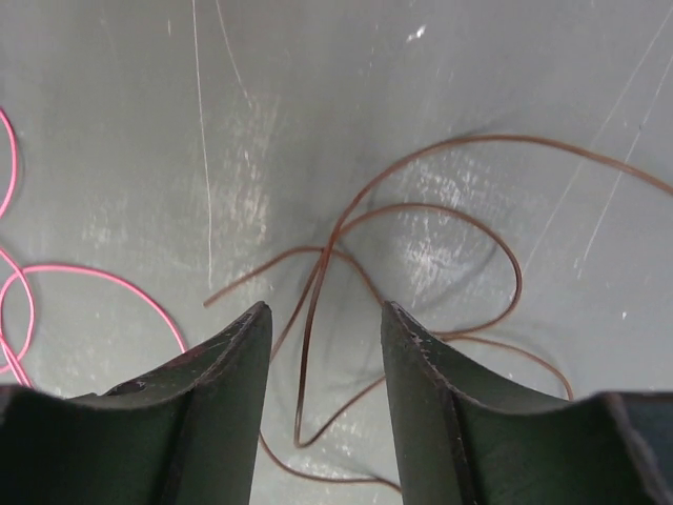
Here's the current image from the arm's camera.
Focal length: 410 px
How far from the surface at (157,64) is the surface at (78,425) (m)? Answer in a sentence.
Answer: It comes to 0.133 meters.
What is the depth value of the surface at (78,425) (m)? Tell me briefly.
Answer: About 0.040 meters from the camera.
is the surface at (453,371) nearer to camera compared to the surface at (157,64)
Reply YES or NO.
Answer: YES.
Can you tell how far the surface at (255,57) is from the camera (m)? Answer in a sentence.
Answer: Its depth is about 0.138 meters.
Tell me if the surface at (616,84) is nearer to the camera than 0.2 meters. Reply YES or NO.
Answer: YES.
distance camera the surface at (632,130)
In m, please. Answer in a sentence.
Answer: It's roughly 0.145 meters from the lens.
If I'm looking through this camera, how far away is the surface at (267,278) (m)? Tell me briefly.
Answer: 0.166 meters or so.
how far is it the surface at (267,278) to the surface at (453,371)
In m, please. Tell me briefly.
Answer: roughly 0.098 meters
